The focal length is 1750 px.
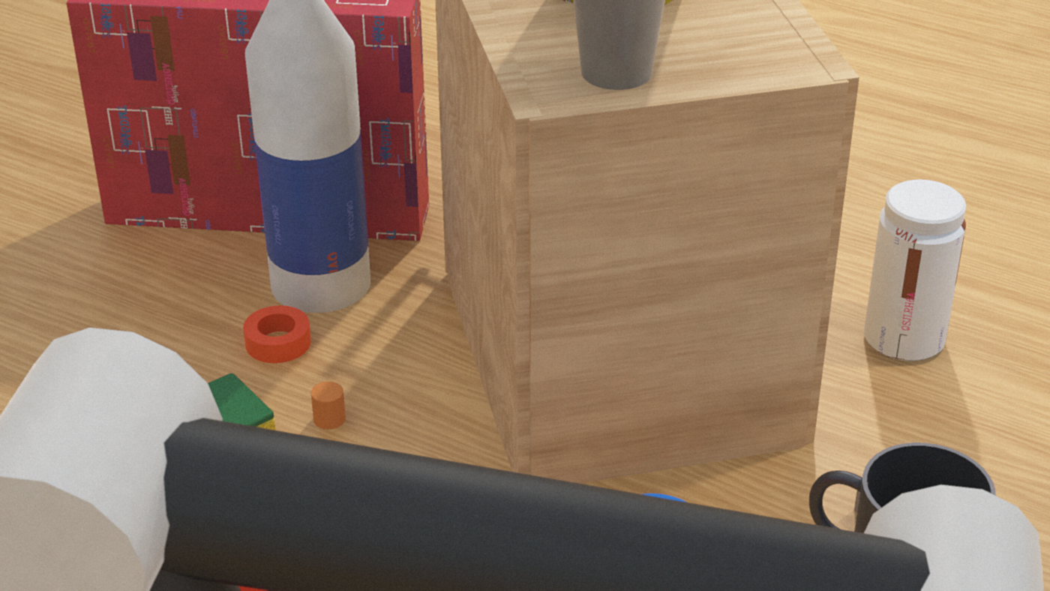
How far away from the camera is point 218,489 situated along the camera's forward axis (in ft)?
2.162

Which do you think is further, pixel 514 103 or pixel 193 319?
pixel 193 319

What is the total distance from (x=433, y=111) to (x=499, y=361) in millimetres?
517

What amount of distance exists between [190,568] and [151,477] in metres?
0.044

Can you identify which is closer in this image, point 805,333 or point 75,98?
point 805,333

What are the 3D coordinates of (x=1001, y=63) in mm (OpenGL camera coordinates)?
(509, 248, -1868)

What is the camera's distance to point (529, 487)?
70.5cm

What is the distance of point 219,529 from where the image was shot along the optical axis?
0.659 meters

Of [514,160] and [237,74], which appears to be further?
[237,74]

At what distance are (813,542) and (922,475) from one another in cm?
53.9

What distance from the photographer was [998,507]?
77.4 centimetres

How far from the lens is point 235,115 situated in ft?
5.055

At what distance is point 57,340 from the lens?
0.693 m

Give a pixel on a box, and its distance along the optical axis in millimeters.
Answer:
[201, 115], 1544 millimeters

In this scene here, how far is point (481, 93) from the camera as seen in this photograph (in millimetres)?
1252

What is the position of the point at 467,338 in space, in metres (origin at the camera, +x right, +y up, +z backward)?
(-0.049, -0.037, -1.482)

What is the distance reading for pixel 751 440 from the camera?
4.441ft

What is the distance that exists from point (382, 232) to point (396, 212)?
2.6 centimetres
